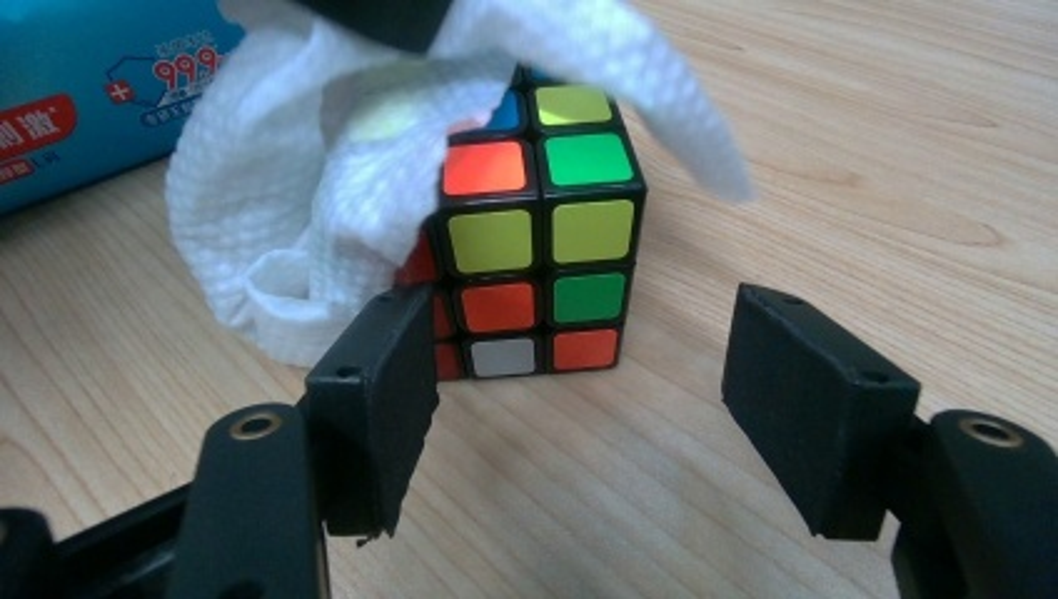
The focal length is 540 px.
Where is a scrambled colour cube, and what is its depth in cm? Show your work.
Position in the image: (537, 250)
Edges: (430, 217), (636, 254)
Span in pixels = sqrt((636 - 430)^2 + (254 - 217)^2) = 209 px
Physical span: about 3.4 cm
Depth = focal length * physical span / span in pixels = 540 * 3.4 / 209 = 8.8 cm
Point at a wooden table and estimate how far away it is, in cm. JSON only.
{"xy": [874, 150], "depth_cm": 18.9}
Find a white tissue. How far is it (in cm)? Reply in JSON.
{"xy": [263, 213], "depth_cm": 12.0}
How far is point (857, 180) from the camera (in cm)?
17.9
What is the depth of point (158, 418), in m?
0.132
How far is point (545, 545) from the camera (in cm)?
11.0
